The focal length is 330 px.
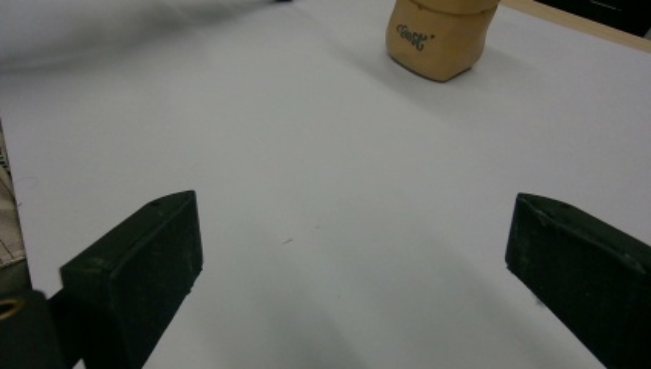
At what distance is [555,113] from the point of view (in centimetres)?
25.8

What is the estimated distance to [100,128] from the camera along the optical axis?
0.247 meters

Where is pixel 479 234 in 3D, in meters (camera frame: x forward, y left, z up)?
(0.186, -0.087, -0.028)

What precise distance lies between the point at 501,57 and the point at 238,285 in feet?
1.008

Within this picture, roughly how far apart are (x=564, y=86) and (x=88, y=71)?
16.44 inches

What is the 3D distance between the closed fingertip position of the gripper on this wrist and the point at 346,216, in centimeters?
8.3

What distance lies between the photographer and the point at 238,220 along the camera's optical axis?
0.193 metres

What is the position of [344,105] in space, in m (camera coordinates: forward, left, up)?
(0.266, -0.016, 0.064)

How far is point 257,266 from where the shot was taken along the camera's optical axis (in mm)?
174

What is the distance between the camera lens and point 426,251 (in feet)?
0.590

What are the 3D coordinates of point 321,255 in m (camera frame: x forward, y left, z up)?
(0.178, 0.001, -0.038)

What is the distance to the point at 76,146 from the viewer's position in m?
0.235

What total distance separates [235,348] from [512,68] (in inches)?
12.41

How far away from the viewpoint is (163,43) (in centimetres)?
33.2

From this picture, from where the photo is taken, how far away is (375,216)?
195 millimetres

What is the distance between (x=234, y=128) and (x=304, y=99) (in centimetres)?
6.3

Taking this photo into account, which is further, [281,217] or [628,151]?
[628,151]

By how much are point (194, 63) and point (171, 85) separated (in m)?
0.037

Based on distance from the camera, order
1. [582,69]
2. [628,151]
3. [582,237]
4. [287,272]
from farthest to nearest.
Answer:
[582,69] > [628,151] > [287,272] > [582,237]

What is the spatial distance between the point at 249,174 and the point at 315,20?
232 millimetres

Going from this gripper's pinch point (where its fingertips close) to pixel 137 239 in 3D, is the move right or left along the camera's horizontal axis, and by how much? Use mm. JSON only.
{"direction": "left", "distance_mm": 46}

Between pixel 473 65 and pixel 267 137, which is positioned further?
pixel 473 65

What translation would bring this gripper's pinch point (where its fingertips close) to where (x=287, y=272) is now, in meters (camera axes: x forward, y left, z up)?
(0.060, 0.028, -0.037)

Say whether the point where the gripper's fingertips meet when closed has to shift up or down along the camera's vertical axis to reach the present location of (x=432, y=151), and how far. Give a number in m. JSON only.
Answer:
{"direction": "up", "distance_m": 0.032}

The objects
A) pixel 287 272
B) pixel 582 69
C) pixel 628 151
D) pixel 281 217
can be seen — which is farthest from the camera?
pixel 582 69

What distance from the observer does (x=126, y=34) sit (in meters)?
0.344

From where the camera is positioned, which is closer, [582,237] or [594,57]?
[582,237]
